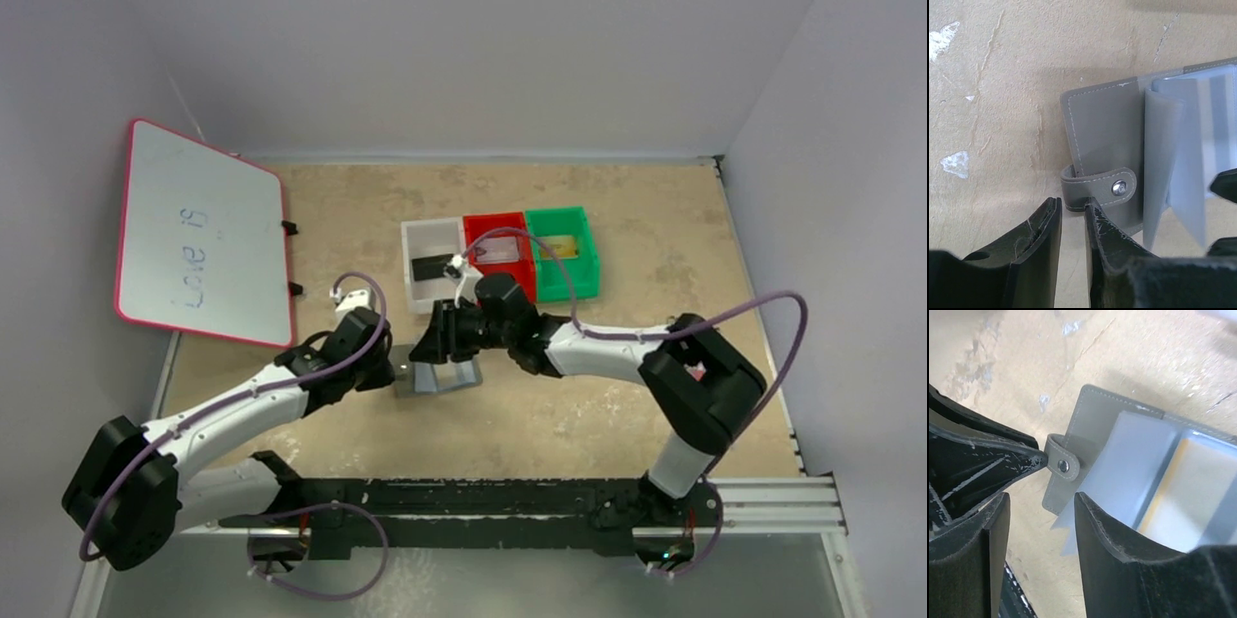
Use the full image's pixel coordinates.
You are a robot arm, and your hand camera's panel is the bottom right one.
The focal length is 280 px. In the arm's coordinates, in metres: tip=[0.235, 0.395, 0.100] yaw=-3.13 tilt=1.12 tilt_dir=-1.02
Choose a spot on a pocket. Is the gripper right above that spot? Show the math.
Pocket: at (1210, 483)
Spot straight below the gripper: (1127, 487)
Offset right in the image: about 0.059 m
Offset up in the image: about 0.006 m
Image right, in the arm's axes = (cos(yaw), sin(yaw)) = (cos(-3.13), sin(-3.13)) = (-1.000, -0.012)
Image up, in the arm's axes = (-sin(yaw), cos(yaw)) = (0.012, -1.000)
Move = offset right * image right + offset up * image up = 0.059 * (-1.000, -0.012) + 0.006 * (0.012, -1.000) = (-0.059, -0.007) m
Goal = tip + move = (0.235, 0.395) + (-0.059, -0.007) = (0.176, 0.388) m
Distance to move = sqrt((-0.059)^2 + (-0.007)^2) = 0.059 m
Lined up (within 0.02 m)? 0.059 >= 0.02, so no
